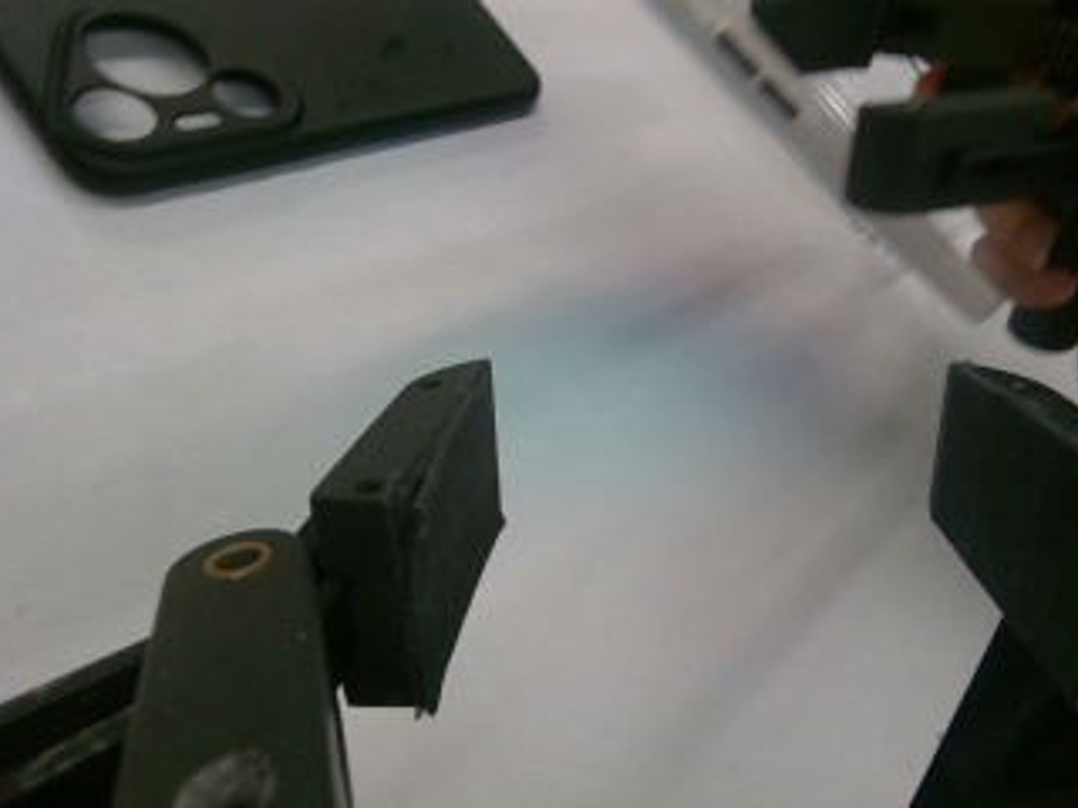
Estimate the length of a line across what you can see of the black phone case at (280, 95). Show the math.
True span ≈ 15.7 cm
Opposite edges: (18, 95), (537, 95)
Apparent span = 537 - 18 = 519 px
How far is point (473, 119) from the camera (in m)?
0.268
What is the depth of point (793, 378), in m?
0.295
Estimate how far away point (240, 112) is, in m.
0.208
